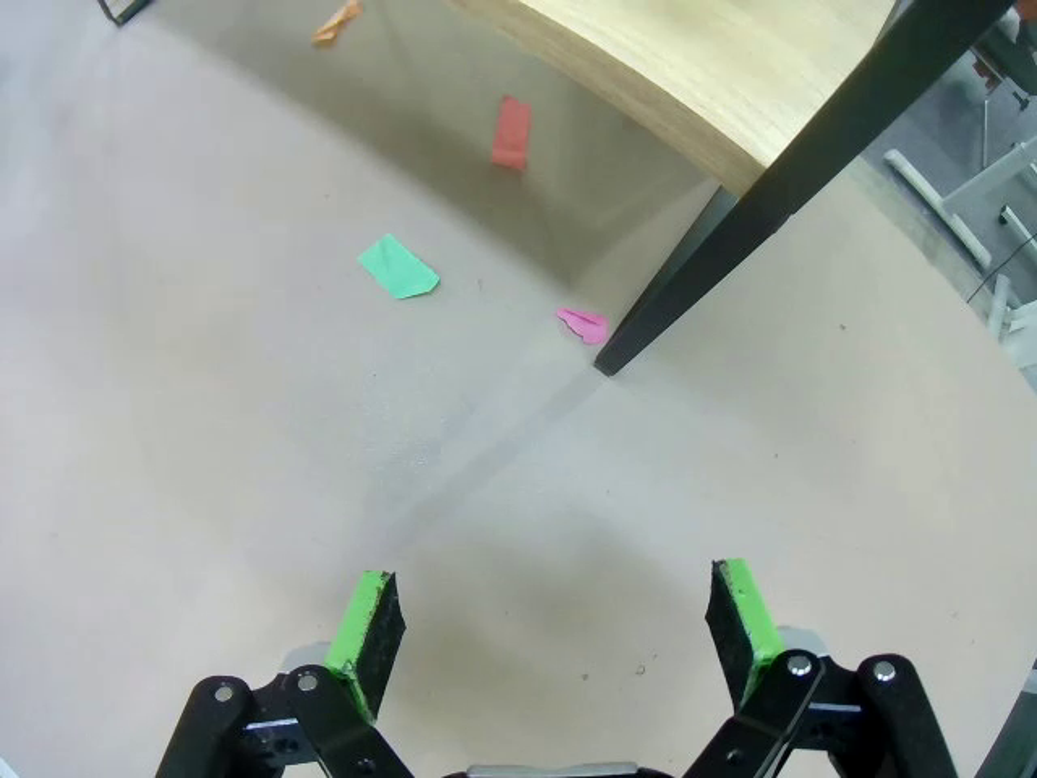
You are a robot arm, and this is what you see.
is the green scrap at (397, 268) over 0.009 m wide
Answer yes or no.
Yes.
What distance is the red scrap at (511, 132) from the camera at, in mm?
Maybe 287 mm.
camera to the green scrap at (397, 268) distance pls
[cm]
The camera is 26.7 cm from the green scrap at (397, 268).
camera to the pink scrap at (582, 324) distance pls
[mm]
I'd estimate 271 mm.
